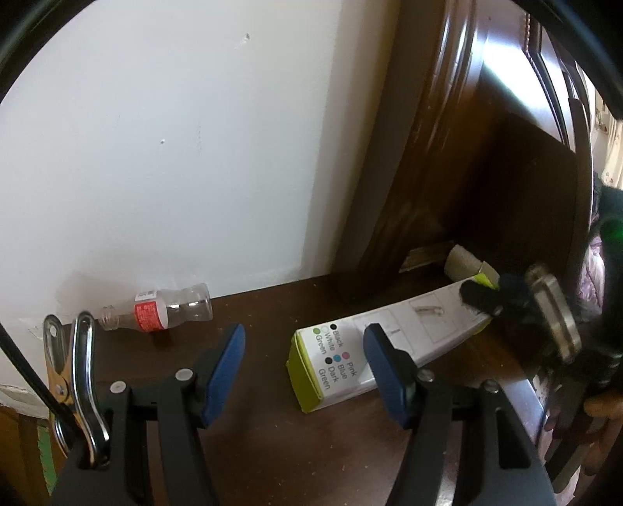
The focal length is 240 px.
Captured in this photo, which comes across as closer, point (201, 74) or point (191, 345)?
point (201, 74)

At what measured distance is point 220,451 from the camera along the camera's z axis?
0.108 meters

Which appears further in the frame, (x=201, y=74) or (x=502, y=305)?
(x=502, y=305)

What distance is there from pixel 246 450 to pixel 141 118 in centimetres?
20.0

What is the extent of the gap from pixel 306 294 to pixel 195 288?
0.319 ft

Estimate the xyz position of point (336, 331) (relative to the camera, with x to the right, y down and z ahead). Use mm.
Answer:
(18, 36, 124)

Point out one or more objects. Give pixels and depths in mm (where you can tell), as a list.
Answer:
- white-and-green product box [389,331]
- plain white painted wall [164,156]: 107 mm
- empty plastic bottle [164,310]: 155 mm

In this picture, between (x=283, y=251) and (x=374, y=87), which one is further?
(x=283, y=251)

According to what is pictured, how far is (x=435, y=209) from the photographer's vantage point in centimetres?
18.9

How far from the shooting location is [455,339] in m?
0.135

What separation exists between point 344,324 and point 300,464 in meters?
0.096

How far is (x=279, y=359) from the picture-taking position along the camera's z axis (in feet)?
0.540

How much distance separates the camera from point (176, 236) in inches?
5.69

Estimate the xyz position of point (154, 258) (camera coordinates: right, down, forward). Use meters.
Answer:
(-0.106, -0.004, 0.147)

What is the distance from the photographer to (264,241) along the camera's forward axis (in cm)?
17.9

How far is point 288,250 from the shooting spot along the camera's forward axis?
194 millimetres

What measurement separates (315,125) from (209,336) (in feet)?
0.551

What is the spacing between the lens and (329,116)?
12.9 centimetres
